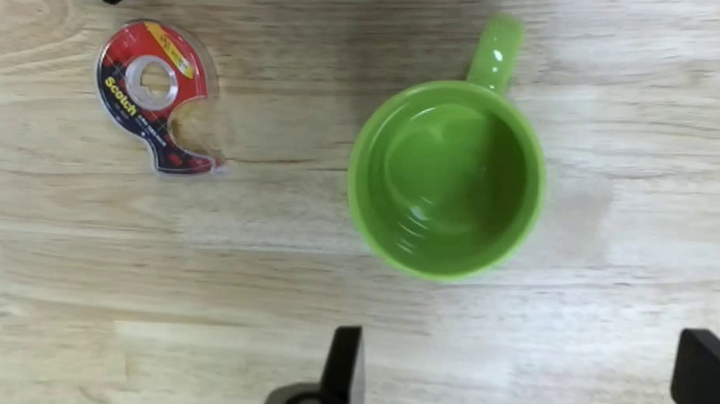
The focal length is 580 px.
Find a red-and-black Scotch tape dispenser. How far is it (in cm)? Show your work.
Location: (153, 122)
Endpoints: (106, 107), (208, 90)
Span in pixels = sqrt((208 - 106)^2 + (107 - 90)^2) = 103 px
True span ≈ 6.0 cm
Depth = focal length * true span / span in pixels = 580 * 6.0 / 103 = 33.8 cm
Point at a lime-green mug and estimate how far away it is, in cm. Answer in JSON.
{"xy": [447, 183], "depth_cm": 33.0}
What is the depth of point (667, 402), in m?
0.37
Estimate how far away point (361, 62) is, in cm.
32.8
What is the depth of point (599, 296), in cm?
35.1
